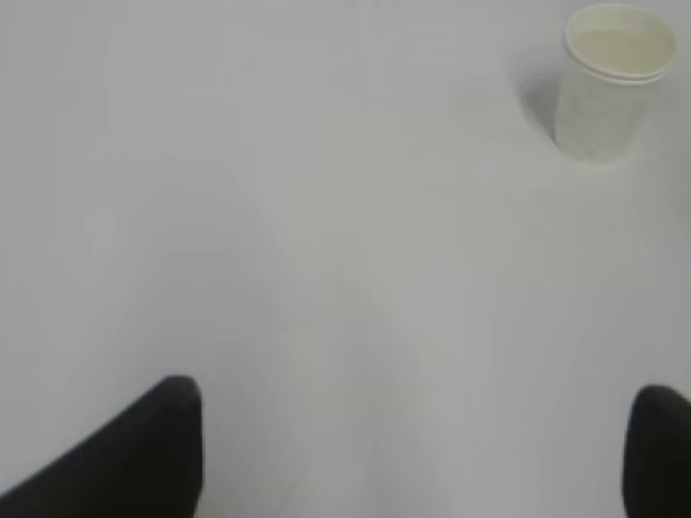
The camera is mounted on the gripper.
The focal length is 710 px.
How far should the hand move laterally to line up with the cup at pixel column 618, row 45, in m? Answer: My estimate is 0.128 m right.
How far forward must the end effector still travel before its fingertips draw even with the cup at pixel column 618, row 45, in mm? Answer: 363 mm ahead.
